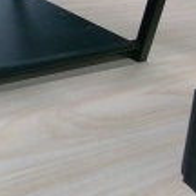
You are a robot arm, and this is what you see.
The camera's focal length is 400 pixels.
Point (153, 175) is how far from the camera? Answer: About 22.4 centimetres
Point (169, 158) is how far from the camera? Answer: About 24.1 centimetres
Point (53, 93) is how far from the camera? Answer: About 27.7 centimetres
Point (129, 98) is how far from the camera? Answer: About 29.6 centimetres
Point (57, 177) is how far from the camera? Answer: About 20.2 centimetres
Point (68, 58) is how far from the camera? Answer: About 30.5 centimetres
